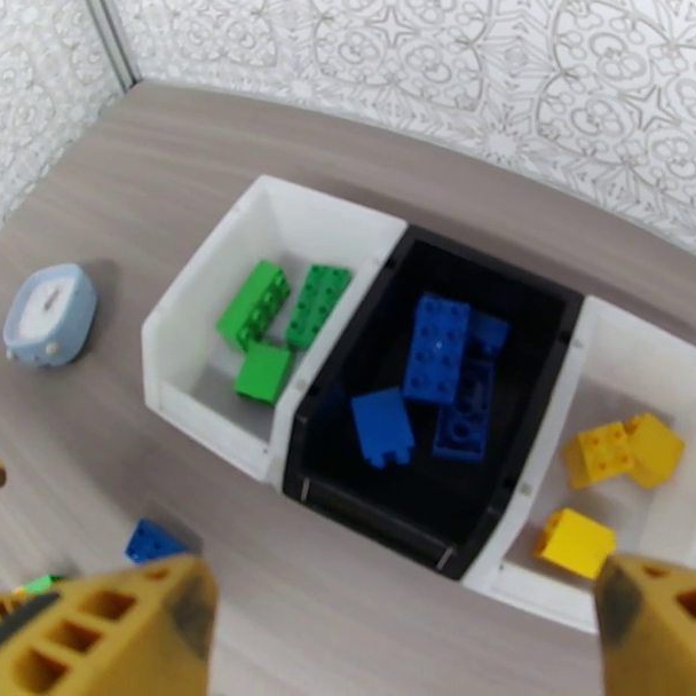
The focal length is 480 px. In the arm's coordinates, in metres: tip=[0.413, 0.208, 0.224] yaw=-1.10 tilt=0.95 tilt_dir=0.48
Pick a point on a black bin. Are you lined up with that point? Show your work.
Black bin: at (414, 539)
Going straight down, the gripper lands at: (423, 580)
Gap right in the picture ~ -0.005 m
Gap up in the picture ~ 0.025 m
Picture right, in the arm's axes = (cos(yaw), sin(yaw)) = (cos(-1.10), sin(-1.10)) = (0.454, -0.891)
Picture up, in the arm's axes = (-sin(yaw), cos(yaw)) = (0.891, 0.454)
Move = gap right * picture right + gap up * picture up = -0.005 * (0.454, -0.891) + 0.025 * (0.891, 0.454) = (0.020, 0.016) m
New position = tip + move = (0.413, 0.208) + (0.020, 0.016) = (0.433, 0.224) m
Length of the move = sqrt(0.020**2 + 0.016**2) = 0.026 m
Lined up (within 0.02 m)? 0.026 >= 0.02, so no
